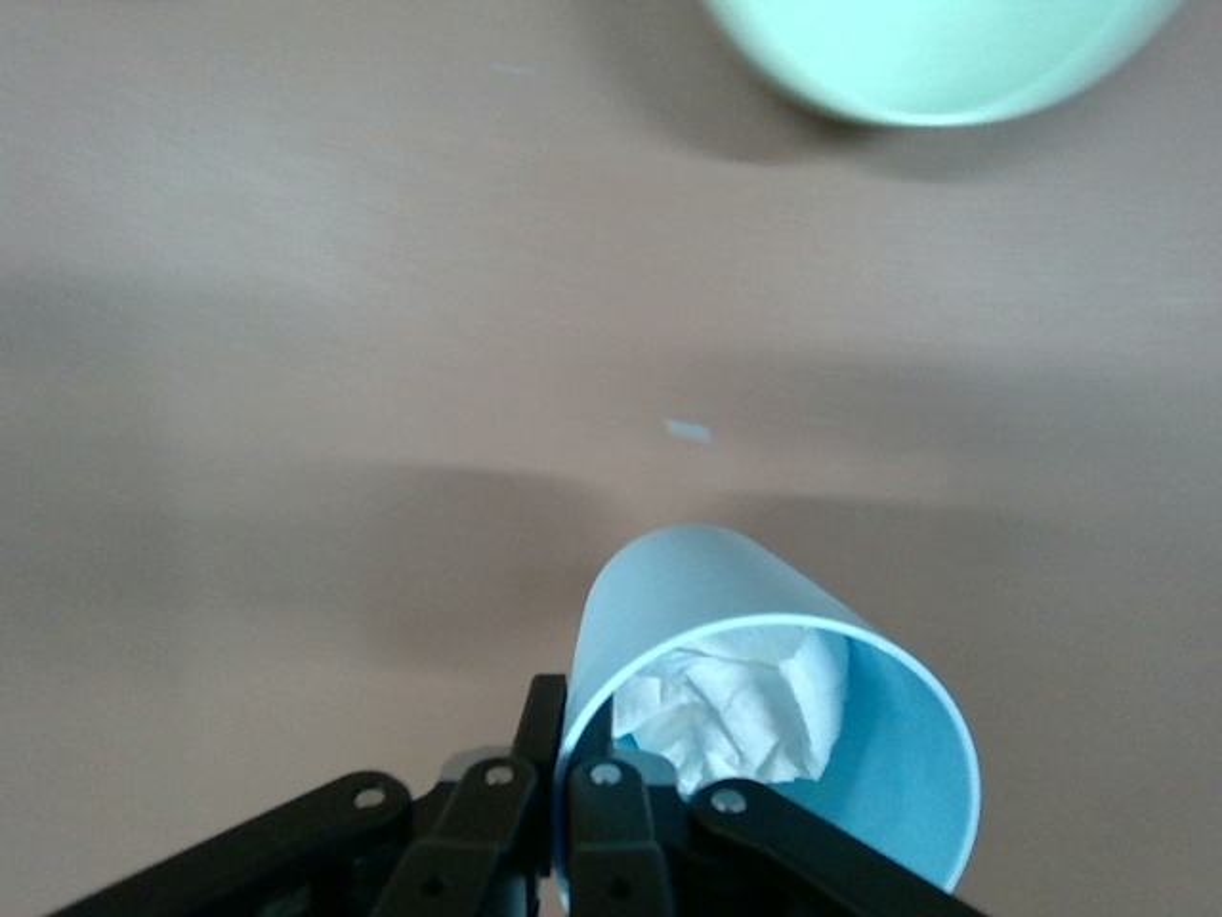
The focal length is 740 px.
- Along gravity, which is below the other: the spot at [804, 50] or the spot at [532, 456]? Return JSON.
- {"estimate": "spot at [532, 456]"}
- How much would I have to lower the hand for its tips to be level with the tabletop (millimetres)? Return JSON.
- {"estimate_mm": 113}
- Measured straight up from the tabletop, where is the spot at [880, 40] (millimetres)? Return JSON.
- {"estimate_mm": 15}
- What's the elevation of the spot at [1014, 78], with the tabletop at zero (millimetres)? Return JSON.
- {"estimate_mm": 29}
